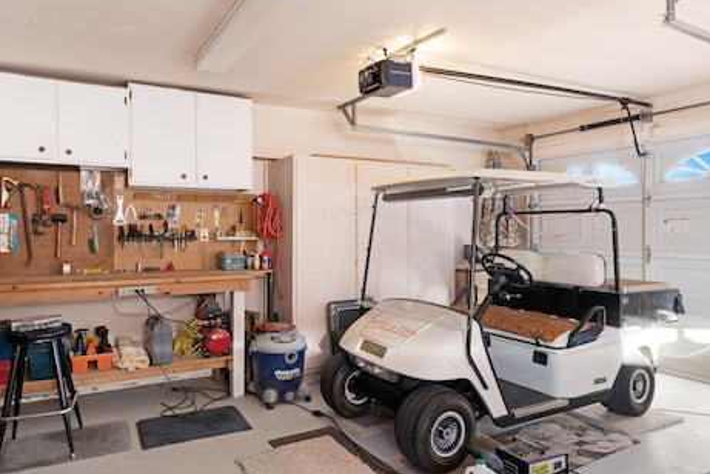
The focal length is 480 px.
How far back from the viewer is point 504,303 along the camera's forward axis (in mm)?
4451

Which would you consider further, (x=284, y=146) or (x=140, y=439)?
(x=284, y=146)

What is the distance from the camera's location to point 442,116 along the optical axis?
567cm

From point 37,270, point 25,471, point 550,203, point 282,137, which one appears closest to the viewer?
point 25,471

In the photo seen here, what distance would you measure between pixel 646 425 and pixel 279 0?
3.83 metres

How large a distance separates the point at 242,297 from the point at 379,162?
1986mm

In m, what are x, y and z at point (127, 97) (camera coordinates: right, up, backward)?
(-1.94, 1.18, -3.88)

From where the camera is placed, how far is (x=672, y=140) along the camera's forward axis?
16.4ft

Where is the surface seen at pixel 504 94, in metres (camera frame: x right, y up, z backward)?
(1.45, 1.41, -4.77)

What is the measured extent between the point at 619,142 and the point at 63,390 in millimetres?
5675

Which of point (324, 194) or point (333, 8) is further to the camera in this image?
point (324, 194)

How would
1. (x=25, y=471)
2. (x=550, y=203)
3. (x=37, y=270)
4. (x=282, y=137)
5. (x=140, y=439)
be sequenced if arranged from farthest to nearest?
1. (x=550, y=203)
2. (x=282, y=137)
3. (x=37, y=270)
4. (x=140, y=439)
5. (x=25, y=471)

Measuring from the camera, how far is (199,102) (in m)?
4.17

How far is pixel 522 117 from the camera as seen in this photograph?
19.2 ft

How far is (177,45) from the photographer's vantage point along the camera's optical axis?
10.6ft

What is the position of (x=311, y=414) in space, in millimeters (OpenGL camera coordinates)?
(-343, -1361, -3733)

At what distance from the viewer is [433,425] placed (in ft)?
9.34

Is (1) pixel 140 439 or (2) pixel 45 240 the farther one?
(2) pixel 45 240

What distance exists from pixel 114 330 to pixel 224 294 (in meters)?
1.00

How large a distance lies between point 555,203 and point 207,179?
4181 mm

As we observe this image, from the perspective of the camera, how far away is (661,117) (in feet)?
16.6

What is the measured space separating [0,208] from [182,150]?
5.02 feet

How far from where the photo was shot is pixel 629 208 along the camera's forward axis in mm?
5353
